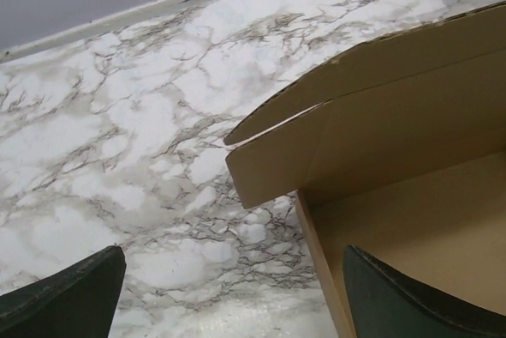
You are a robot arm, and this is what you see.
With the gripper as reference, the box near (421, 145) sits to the right.
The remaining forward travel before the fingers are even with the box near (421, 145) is 16 cm.
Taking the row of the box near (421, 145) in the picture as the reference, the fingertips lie below it.
